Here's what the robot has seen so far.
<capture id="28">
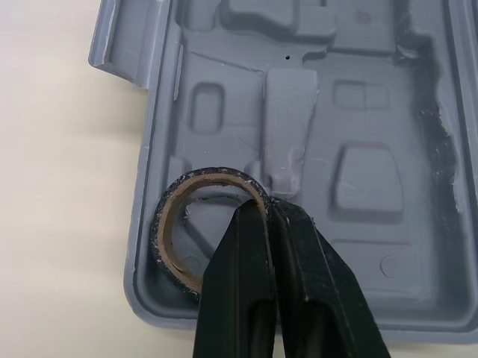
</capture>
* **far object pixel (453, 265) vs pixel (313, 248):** pixel (453, 265)
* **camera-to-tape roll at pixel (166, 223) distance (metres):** 0.10
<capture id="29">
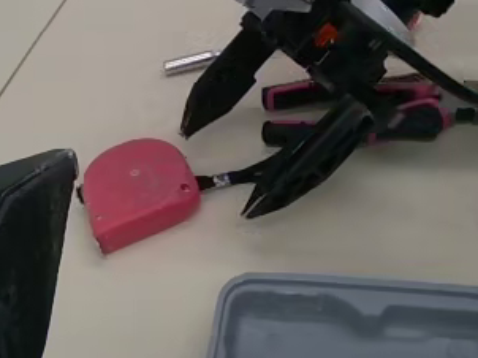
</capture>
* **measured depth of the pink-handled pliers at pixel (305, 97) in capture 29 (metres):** 0.36
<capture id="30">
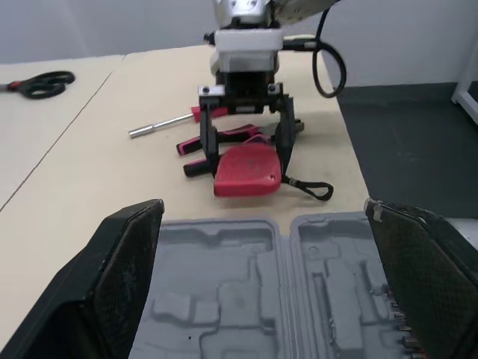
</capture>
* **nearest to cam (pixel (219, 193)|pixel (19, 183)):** pixel (219, 193)
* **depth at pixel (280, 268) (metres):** 0.21
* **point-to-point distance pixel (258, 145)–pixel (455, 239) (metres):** 0.22
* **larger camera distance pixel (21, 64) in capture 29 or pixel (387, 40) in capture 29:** pixel (21, 64) in capture 29
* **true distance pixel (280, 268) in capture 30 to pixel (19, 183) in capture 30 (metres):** 0.33
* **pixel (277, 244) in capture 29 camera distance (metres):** 0.31
